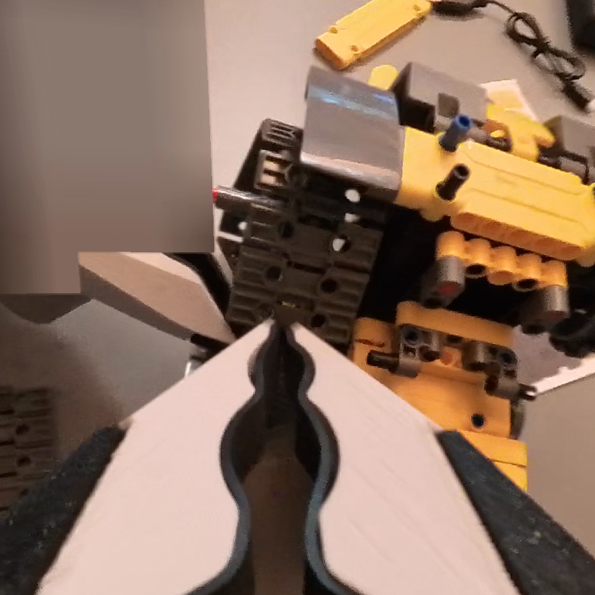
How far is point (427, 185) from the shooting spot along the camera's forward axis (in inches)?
5.52

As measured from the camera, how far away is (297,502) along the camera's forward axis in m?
0.21

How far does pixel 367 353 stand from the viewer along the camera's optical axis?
16.6 centimetres

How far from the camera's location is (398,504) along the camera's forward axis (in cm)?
7.7

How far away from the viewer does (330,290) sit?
0.16 m

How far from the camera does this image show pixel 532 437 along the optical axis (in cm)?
25.7

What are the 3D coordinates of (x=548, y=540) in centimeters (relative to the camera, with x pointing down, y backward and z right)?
(3.5, -7.2, 3.5)

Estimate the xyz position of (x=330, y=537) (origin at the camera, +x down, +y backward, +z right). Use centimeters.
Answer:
(3.4, -7.1, 0.5)

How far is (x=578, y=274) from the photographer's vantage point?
6.72 inches

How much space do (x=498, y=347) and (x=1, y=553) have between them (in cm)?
14.5

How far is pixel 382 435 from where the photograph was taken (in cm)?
9.2

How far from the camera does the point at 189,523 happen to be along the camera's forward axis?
0.240 ft

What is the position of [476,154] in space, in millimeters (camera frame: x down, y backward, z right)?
(-35, -152, 47)
